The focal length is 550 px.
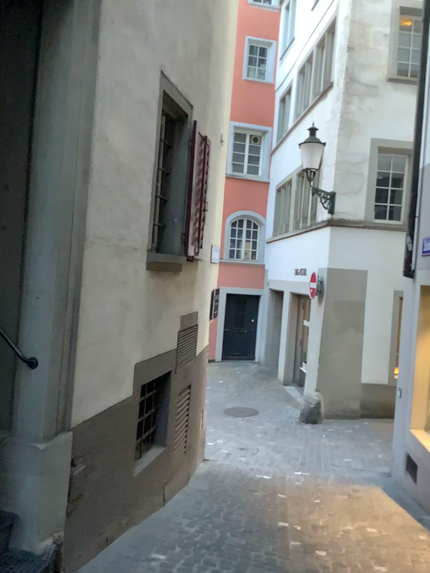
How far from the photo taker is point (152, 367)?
4.55 m

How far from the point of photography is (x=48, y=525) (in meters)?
2.96

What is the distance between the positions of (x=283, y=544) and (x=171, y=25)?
4168 millimetres

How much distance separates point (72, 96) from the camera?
2898 mm

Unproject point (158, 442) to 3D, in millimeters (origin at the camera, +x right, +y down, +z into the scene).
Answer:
(-491, 1350, 4814)

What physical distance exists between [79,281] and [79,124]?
33.3 inches

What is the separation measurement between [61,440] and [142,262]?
147 cm

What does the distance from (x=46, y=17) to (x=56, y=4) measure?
0.09 meters

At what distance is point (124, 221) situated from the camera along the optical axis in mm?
3594

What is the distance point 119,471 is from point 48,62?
2.53 m

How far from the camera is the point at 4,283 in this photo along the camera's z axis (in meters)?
3.02

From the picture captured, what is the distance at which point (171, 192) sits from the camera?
4763mm

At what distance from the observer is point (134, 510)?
4.31 m

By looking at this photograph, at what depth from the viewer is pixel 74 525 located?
3.41 meters

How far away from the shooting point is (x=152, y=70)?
3952 millimetres

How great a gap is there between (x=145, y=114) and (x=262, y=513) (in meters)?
3.58

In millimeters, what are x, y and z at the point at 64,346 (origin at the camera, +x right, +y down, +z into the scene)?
(-810, 321, 2969)

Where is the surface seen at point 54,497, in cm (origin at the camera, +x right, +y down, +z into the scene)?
(-86, 112, 297)
